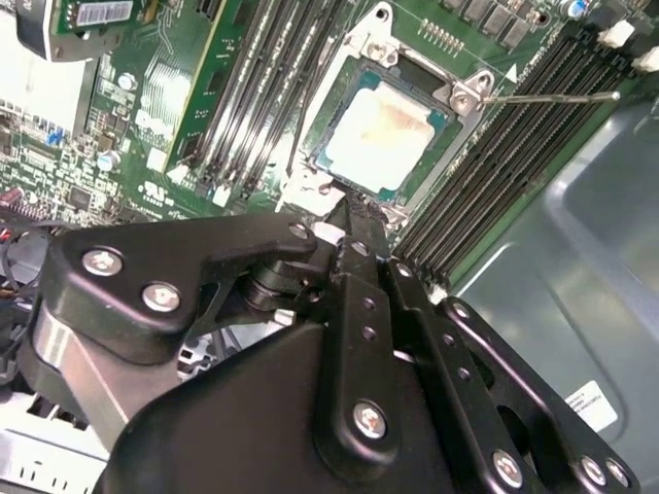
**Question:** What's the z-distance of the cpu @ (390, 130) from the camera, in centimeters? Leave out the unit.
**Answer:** 19.4

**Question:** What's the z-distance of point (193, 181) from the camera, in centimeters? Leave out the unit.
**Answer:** 22.1

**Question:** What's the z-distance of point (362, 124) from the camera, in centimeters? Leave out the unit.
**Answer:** 19.3

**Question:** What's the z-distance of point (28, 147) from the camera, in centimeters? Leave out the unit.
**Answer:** 21.7

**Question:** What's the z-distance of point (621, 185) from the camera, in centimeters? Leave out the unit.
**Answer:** 17.7

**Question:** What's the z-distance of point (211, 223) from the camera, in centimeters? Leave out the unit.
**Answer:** 9.7

